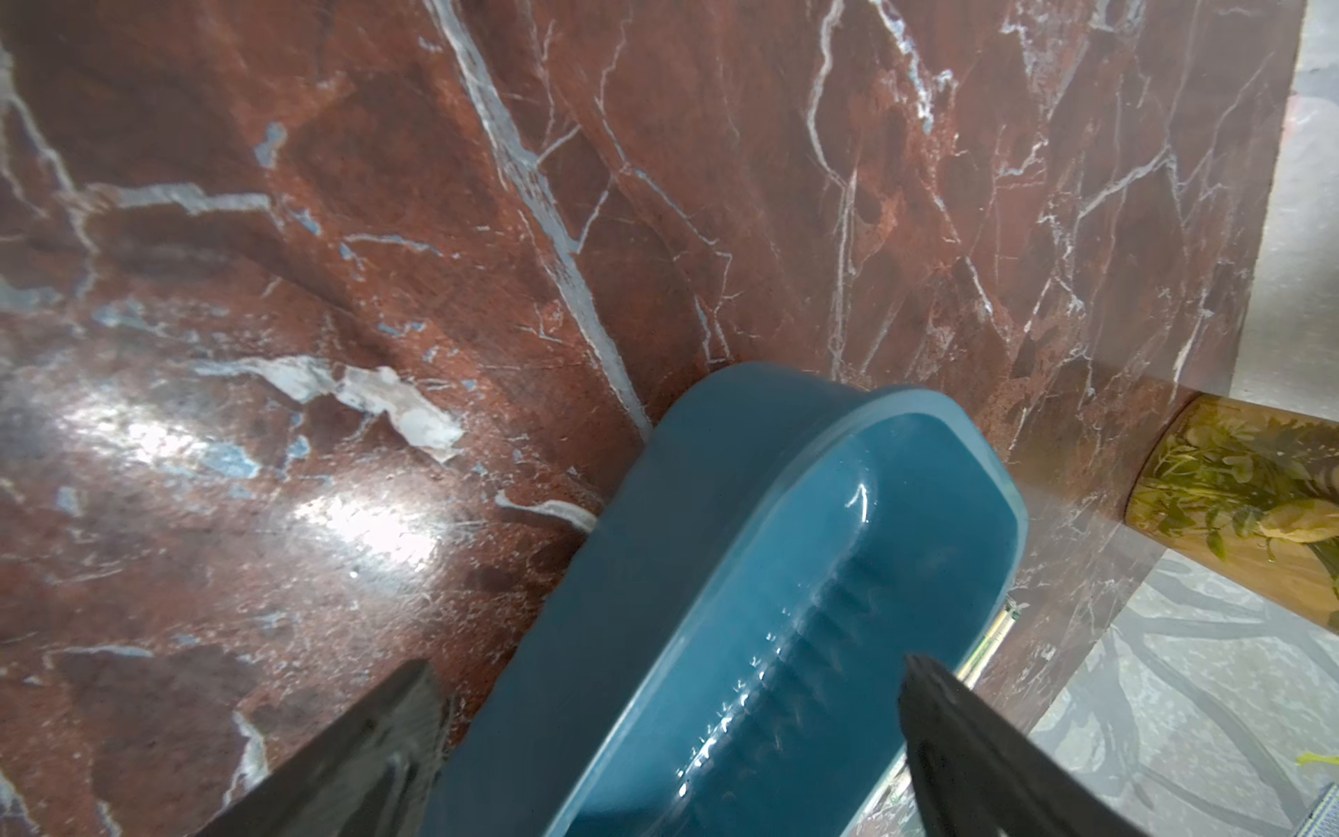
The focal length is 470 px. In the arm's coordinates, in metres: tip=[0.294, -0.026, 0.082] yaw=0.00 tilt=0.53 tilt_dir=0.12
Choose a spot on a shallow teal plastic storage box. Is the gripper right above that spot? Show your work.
Shallow teal plastic storage box: pixel (644, 745)
Where the gripper would land: (555, 504)
Offset right in the picture ≈ 0.027 m
Offset up in the picture ≈ -0.130 m
Picture right, in the arm's axes = (cos(yaw), sin(yaw)) = (cos(0.00), sin(0.00)) = (1.000, 0.000)
Picture up, in the arm's axes = (-sin(yaw), cos(yaw)) = (0.000, 1.000)
Move = offset right · picture right + offset up · picture up = 0.027 · (1.000, 0.000) + (-0.130) · (0.000, 1.000) = (0.027, -0.130) m
Goal = tip + move = (0.294, -0.026) + (0.027, -0.130) = (0.321, -0.156) m
Distance to move = √(0.027² + (-0.130)²) = 0.133 m
Lined up (within 0.02 m)? 0.133 ≥ 0.02, so no
